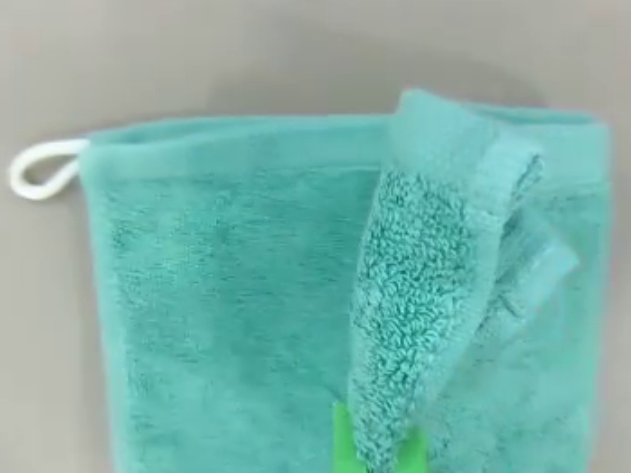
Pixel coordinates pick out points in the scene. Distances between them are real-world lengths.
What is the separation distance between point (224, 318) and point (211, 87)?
0.273 feet

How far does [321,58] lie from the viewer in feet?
0.75

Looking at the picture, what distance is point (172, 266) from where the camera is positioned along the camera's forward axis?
232mm

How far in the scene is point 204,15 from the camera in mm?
223

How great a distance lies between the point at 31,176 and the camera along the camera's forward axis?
229mm

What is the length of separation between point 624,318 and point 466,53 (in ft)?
0.42

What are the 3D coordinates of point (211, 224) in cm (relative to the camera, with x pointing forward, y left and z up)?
(22.9, 3.7, 0.4)

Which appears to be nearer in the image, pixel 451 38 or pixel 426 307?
pixel 426 307

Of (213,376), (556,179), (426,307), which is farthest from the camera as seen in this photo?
(213,376)

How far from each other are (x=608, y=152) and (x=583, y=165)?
0.092ft

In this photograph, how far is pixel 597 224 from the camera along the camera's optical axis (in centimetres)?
22.4

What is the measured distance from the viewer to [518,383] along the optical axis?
224 millimetres

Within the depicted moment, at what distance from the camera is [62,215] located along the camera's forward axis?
0.760ft

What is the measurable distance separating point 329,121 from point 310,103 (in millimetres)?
10

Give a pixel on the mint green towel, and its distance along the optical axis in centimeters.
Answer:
(321, 313), 23.8 centimeters

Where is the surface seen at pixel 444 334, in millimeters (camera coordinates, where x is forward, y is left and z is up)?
(132, -27, -20)

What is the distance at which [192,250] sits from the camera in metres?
0.23

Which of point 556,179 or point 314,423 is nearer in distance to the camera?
point 556,179
